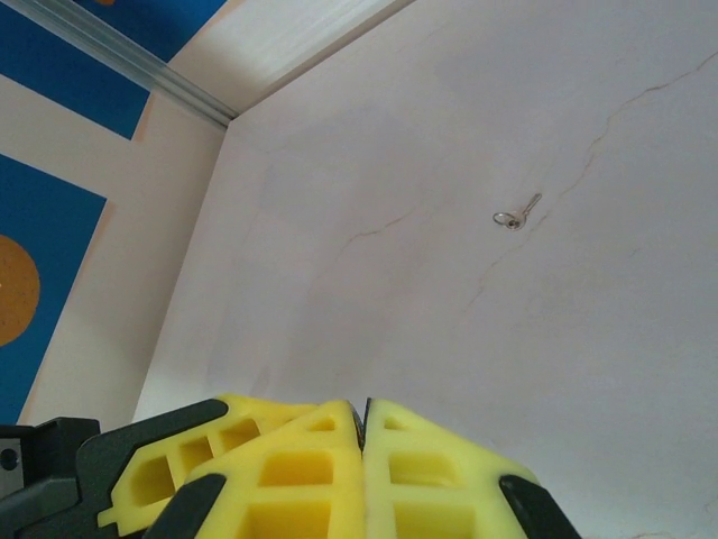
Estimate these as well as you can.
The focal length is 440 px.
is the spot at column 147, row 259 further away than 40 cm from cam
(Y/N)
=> Y.
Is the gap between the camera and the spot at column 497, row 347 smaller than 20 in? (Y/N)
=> Y.
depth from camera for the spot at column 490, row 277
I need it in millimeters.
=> 300
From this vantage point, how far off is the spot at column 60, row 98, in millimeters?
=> 654
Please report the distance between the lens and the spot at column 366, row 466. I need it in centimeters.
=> 6.6
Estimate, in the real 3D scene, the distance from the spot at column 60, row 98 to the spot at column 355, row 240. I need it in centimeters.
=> 55.2
